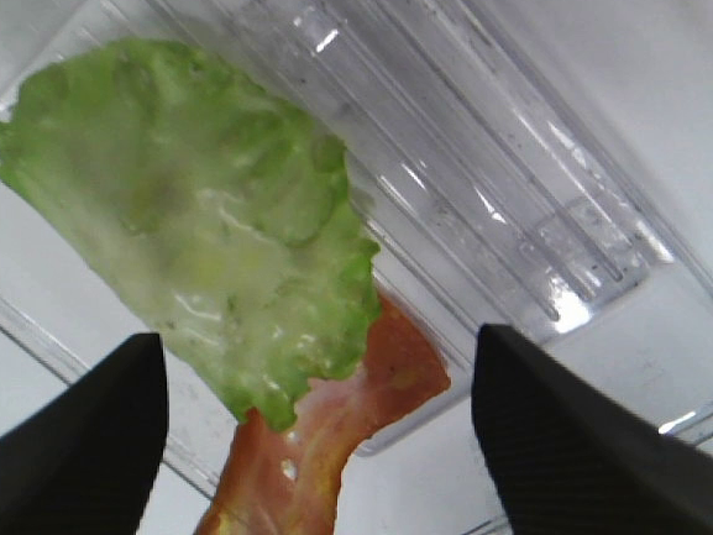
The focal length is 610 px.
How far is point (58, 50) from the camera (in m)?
0.17
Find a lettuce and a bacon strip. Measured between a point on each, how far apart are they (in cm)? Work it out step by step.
Lettuce: pixel (195, 188), depth ≈ 15.0 cm
Bacon strip: pixel (281, 482), depth ≈ 18.2 cm
Difference in the image plane ≈ 8.8 cm
Depth difference = 18.2 - 15.0 = 3.2 cm
Distance = √(difference in the image plane² + depth difference²) = √(8.8² + 3.2²) = 9.4 cm
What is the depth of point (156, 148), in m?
0.15
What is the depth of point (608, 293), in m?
0.19
